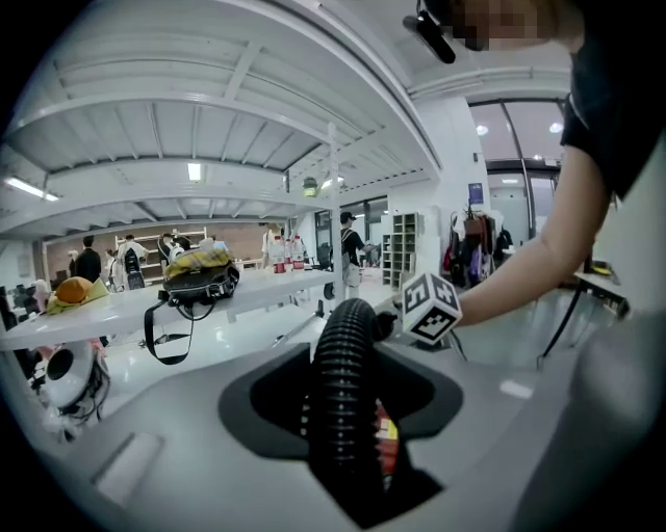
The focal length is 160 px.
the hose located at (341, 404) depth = 2.9 inches
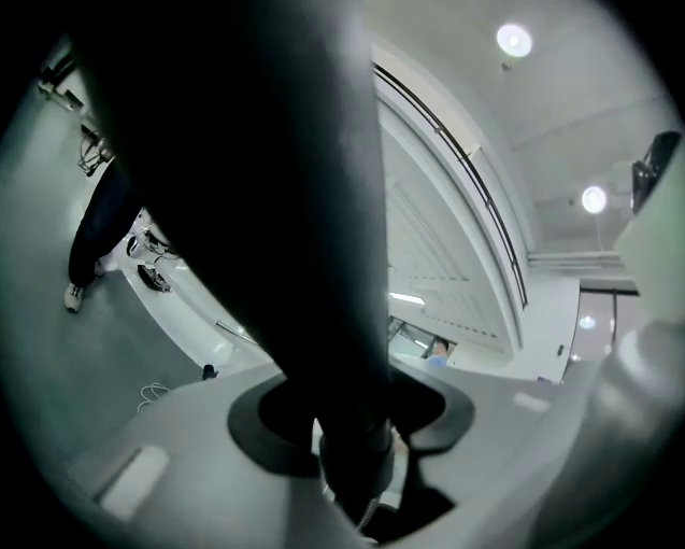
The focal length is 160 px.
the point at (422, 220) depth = 78.6 inches
